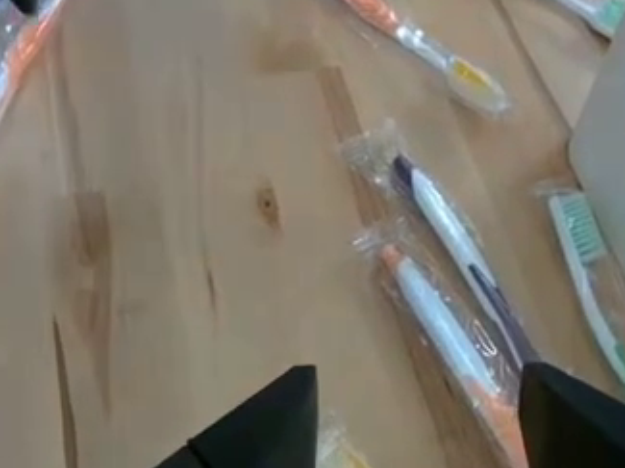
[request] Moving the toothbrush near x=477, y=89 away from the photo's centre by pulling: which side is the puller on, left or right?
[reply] Right.
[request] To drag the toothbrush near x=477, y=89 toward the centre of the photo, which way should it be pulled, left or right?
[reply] Left.
